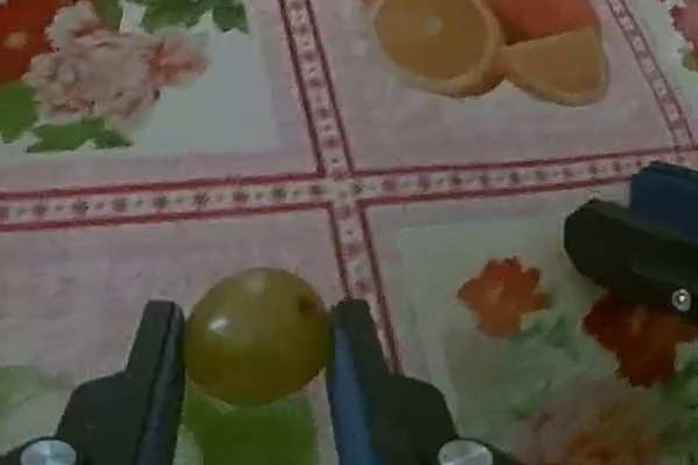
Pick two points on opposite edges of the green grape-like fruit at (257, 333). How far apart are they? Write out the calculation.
Actual size ≈ 2.3 cm
Edge pixels: (257, 268), (257, 405)
Size in the image = 405 - 268 = 137 px
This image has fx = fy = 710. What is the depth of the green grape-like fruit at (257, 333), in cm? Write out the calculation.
Distance = focal length * actual size / size in the image = 710 * 2.3 / 137 = 11.9 cm
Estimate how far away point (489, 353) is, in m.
0.155
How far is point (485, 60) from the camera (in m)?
0.204
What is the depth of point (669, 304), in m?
0.127
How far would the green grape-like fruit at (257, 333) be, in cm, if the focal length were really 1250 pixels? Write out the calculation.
Distance = focal length * actual size / size in the image = 1250 * 2.3 / 137 = 21.0 cm
